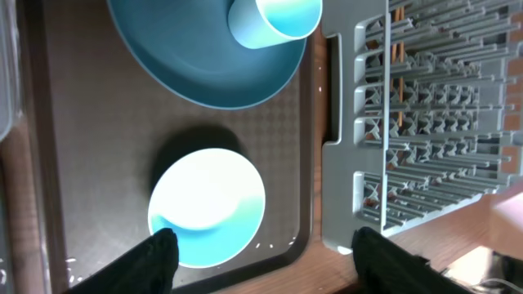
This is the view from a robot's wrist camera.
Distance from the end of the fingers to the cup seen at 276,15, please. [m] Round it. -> 0.27 meters
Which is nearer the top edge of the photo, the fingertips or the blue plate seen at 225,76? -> The blue plate seen at 225,76
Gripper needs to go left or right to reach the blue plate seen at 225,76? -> Left
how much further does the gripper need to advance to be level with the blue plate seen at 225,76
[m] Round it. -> 0.24 meters
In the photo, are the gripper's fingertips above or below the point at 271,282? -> Above
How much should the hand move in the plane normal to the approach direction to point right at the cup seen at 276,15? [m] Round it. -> 0.01 meters to the right, 0.08 meters up
